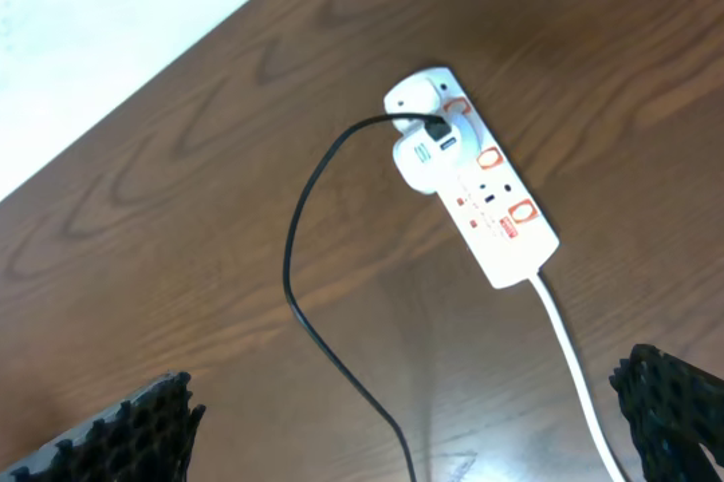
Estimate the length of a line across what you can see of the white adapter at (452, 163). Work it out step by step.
True size ≈ 20.7 cm
Edge pixels: (399, 82), (528, 278)
Size in the image = √((528 − 399)² + (278 − 82)²) = 235 px
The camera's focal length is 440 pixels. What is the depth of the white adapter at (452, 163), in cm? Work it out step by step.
Depth = focal length × true size ÷ size in the image = 440 × 20.7 ÷ 235 = 38.8 cm
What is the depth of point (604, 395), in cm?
34.9
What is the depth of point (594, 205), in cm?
36.3
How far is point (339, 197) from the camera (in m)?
0.433
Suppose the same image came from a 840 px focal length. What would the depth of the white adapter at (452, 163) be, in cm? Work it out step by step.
Depth = focal length × true size ÷ size in the image = 840 × 20.7 ÷ 235 = 74.0 cm
